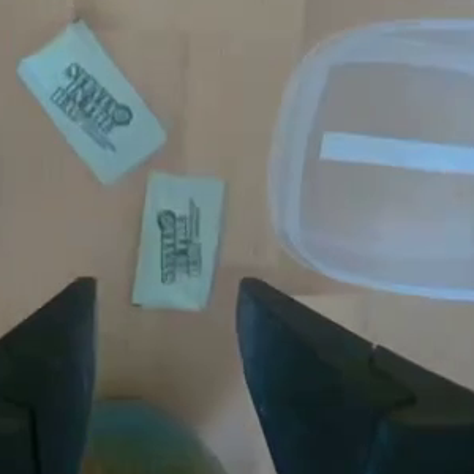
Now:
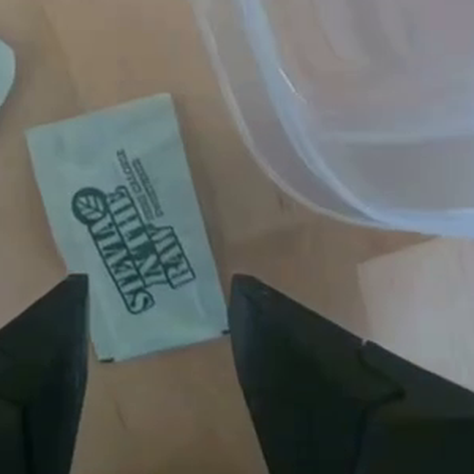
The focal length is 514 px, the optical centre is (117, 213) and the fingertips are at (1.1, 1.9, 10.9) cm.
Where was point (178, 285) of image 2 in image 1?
[191, 275]
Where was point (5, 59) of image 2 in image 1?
[159, 135]
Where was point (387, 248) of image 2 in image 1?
[314, 291]
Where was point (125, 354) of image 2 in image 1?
[148, 305]
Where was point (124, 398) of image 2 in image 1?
[136, 330]
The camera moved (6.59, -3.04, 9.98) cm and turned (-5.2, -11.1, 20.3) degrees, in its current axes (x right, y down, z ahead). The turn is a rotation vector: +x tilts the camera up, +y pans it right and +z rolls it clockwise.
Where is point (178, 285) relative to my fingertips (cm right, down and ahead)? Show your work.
In image 1: (191, 275)
Lens distortion: small
Corrected for the turn = (191, 275) rotated by (5.2, 11.1, -20.3) degrees = (304, 182)
Parallax in x = 304 - 178 = 126 px
Pixels from centre = 304 - 117 = 187 px
Depth = (focal length * move right - pixels from centre * move ahead) / parallax = (514 * 6.59 - 187 * 9.98) / 126 = (3387.26 - 1866.26) / 126 = 1521 / 126 = 12.1 cm
Right of the camera = (x - centre x) * depth / focal length = (178 - 117) * 12.1 / 514 = 1.4 cm
Down from the camera = (y - centre y) * depth / focal length = (285 - 213) * 12.1 / 514 = 1.7 cm
Offset = (right, down, depth) - fingertips = (1.4, 1.7, 12.1) - (1.1, 1.9, 10.9) = (0.3, -0.2, 1.2) cm
Between the fingers? maybe
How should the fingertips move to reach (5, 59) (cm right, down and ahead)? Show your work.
In image 1: (159, 135)
Lens distortion: small
Corrected for the turn = (159, 135) rotated by (5.2, 11.1, -20.3) degrees = (222, 56)
Parallax in x = 222 - 5 = 217 px
Pixels from centre = 222 - 117 = 105 px
Depth = (focal length * move right - pixels from centre * move ahead) / parallax = (514 * 6.59 - 105 * 9.98) / 217 = (3387.26 - 1047.9) / 217 = 2339.36 / 217 = 10.8 cm
Right of the camera = (x - centre x) * depth / focal length = (5 - 117) * 10.8 / 514 = -2.4 cm
Down from the camera = (y - centre y) * depth / focal length = (59 - 213) * 10.8 / 514 = -3.2 cm
Offset = (right, down, depth) - fingertips = (-2.4, -3.2, 10.8) - (1.1, 1.9, 10.9) = (-3.5, -5.1, -0.1) cm
Between the fingers? no
